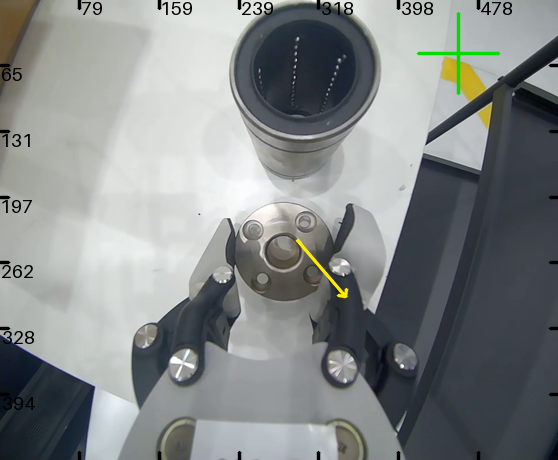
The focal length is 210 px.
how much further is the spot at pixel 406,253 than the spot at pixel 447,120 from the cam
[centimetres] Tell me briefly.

It's 19.4 cm farther away.

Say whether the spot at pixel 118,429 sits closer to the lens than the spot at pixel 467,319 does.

Nope.

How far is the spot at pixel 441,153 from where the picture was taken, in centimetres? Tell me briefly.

Approximately 72.0 cm.

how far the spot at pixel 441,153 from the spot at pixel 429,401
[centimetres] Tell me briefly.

About 78.2 cm apart.

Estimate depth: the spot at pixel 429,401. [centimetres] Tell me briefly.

The depth is 30.3 cm.

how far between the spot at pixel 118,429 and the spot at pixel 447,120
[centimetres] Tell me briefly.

Close to 96.6 cm.

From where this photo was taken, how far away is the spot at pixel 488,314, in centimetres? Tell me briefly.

Close to 29.9 cm.

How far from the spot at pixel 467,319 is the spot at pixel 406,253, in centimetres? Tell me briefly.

Looks like 39.1 cm.

